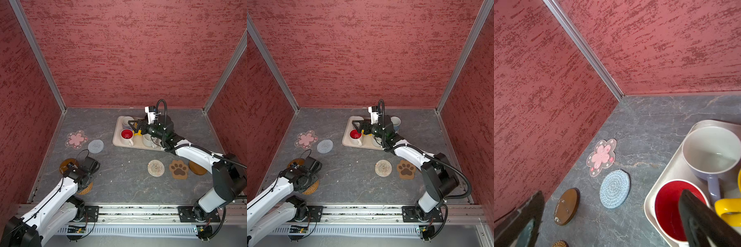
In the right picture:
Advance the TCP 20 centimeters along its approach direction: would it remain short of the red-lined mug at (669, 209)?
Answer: No
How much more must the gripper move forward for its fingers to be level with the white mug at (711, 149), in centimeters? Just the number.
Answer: 17.1
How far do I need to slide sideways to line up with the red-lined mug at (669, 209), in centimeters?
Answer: right 11.2
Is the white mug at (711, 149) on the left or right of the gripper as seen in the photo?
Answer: right
